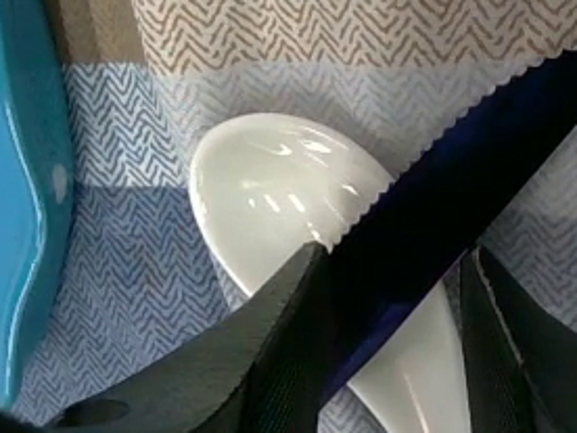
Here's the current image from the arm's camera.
camera-nearest of point (548,427) and point (302,252) - Point (548,427).
the blade located at (500,147) observed depth - 5 inches.
depth at point (199,325) - 8 inches.
depth at point (189,191) - 7 inches.
real distance point (189,191) to the blade located at (500,147) - 3 inches.
point (218,172) range from camera - 6 inches.
farther target (point (201,21), point (72,358)) - Point (72,358).
point (201,21) to point (218,172) dist - 1 inch.
